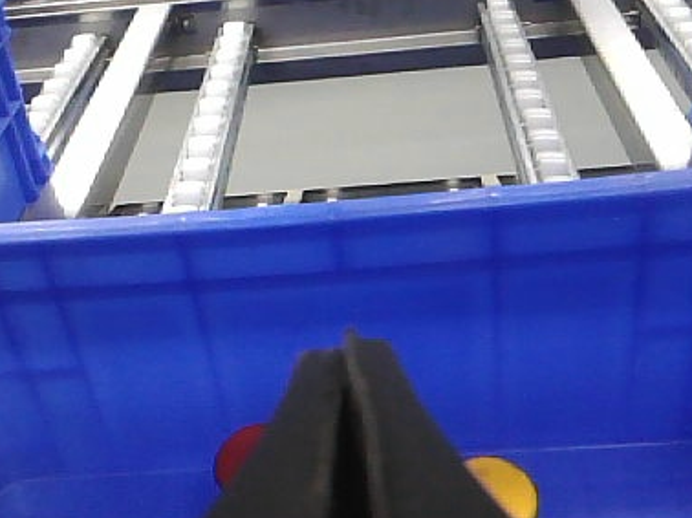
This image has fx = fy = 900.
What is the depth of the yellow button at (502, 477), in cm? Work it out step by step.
Actual span ≈ 3.1 cm
Edge pixels: (483, 456), (535, 514)
Apparent span = √((535 − 483)² + (514 − 456)²) = 78 px
Depth = focal length × actual span / apparent span = 900 × 3.1 / 78 = 35.8 cm
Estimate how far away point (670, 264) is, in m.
0.41
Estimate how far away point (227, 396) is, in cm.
45.7
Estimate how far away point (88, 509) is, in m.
0.47
